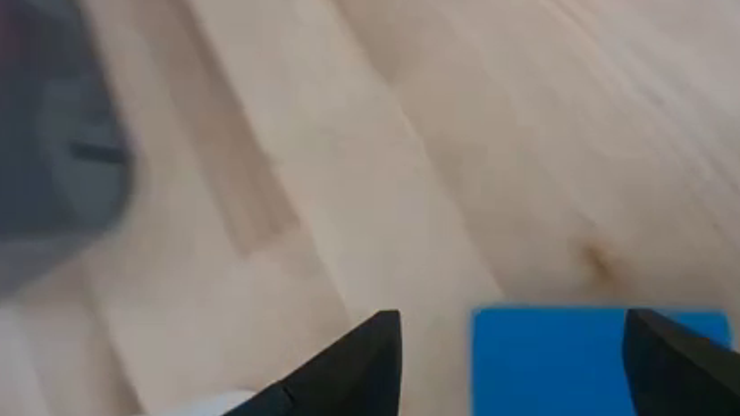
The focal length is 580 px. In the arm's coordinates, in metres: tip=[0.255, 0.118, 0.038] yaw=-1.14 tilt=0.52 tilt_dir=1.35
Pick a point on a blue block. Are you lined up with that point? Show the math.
Blue block: at (549, 379)
Spot straight below the gripper: (554, 304)
Error right in the image ≈ 0.000 m
Error up in the image ≈ -0.017 m
Image right, in the arm's axes = (cos(yaw), sin(yaw)) = (cos(-1.14), sin(-1.14)) = (0.418, -0.909)
Image up, in the arm's axes = (-sin(yaw), cos(yaw)) = (0.909, 0.418)
Move = error right × image right + error up × image up = 0.000 × (0.418, -0.909) + (-0.017) × (0.909, 0.418) = (-0.015, -0.007) m
Target = tip + move = (0.255, 0.118) + (-0.015, -0.007) = (0.240, 0.111) m
Length of the move = √((-0.015)² + (-0.007)²) = 0.017 m
Lined up (within 0.02 m)? 0.017 < 0.02, so yes
